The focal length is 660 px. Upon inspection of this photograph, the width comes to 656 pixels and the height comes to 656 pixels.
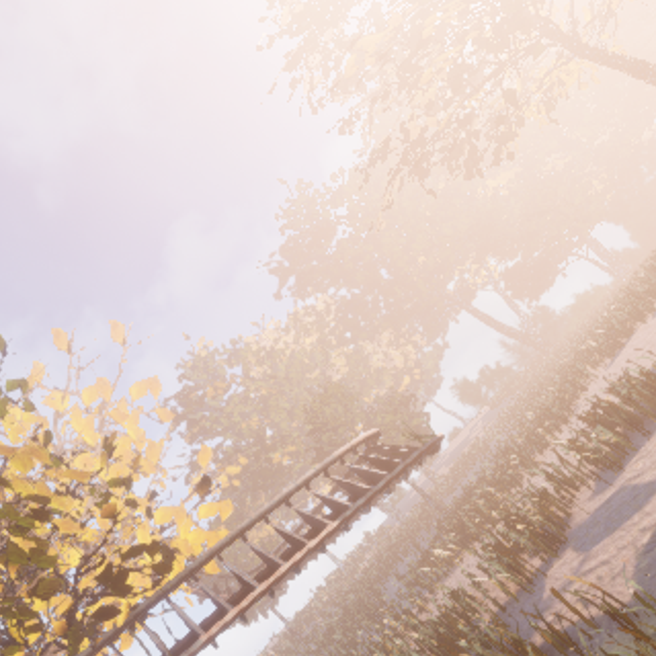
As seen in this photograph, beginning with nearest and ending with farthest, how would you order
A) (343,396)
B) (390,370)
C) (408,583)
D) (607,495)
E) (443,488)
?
(607,495) → (408,583) → (343,396) → (443,488) → (390,370)

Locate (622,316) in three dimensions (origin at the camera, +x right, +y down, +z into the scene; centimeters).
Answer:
(1382, -12, 3488)

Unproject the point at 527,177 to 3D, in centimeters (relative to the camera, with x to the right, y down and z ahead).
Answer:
(2292, -1700, 8726)

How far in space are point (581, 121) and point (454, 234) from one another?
25.8 metres

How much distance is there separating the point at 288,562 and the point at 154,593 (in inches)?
139

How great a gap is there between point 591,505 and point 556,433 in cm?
1465

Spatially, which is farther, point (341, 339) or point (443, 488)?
point (341, 339)

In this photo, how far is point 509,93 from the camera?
104 feet

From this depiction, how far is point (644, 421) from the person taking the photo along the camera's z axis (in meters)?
18.6

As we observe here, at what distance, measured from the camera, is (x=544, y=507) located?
60.2 feet

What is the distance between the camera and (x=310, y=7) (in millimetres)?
34279

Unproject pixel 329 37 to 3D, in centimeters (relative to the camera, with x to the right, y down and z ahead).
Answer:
(-35, -1403, 3560)

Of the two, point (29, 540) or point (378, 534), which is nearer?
point (29, 540)

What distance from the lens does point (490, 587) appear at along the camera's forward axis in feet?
64.6

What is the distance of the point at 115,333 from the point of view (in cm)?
1603

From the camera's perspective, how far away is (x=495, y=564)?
1744 cm

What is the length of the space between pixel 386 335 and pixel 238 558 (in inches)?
1001

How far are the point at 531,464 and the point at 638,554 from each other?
655 inches

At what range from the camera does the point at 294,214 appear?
257ft

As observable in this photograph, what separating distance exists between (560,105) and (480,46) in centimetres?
5956

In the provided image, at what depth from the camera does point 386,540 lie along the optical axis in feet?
185

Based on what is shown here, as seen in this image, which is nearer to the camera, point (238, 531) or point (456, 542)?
point (238, 531)

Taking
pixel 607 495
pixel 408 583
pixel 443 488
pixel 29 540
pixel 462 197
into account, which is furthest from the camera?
pixel 462 197
